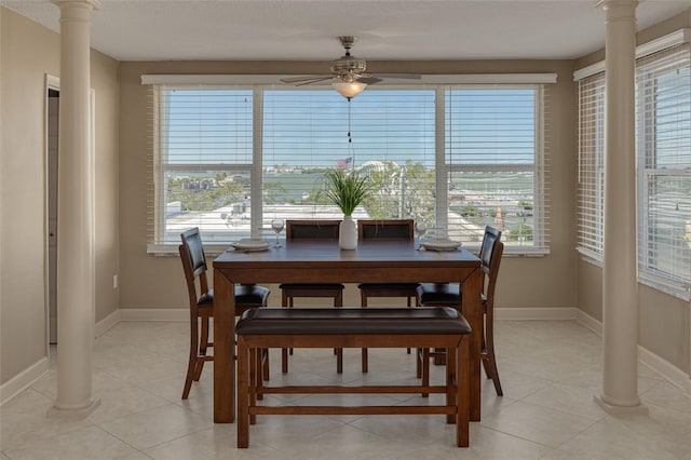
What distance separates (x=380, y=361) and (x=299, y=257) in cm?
144

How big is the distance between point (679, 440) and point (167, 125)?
4.72 metres

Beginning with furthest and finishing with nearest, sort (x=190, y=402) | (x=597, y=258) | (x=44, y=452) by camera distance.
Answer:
(x=597, y=258)
(x=190, y=402)
(x=44, y=452)

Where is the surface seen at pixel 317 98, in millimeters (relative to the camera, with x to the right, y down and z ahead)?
(-254, -1208, 5969)

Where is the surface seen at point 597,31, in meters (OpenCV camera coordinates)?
(1.86, -1.46, 4.77)

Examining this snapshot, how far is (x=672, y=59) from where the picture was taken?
4.29 metres

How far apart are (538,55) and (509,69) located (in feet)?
0.95

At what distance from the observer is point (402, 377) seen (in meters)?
4.29

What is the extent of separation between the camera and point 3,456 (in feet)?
10.1

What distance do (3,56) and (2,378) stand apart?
1919mm

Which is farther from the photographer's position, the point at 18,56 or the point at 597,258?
the point at 597,258

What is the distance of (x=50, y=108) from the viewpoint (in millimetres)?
5133

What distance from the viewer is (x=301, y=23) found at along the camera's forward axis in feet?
14.6

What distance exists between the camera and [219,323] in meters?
3.44

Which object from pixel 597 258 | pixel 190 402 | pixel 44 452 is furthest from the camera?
pixel 597 258

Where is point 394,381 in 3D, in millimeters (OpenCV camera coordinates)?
(317, 979, 4184)

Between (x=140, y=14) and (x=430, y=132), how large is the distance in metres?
2.79

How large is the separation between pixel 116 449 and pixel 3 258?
1.49 meters

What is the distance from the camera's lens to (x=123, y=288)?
5.98 metres

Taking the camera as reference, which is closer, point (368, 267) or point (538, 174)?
point (368, 267)

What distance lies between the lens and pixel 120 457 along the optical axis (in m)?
3.04

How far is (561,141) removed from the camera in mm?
5934

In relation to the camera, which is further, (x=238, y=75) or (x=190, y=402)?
(x=238, y=75)
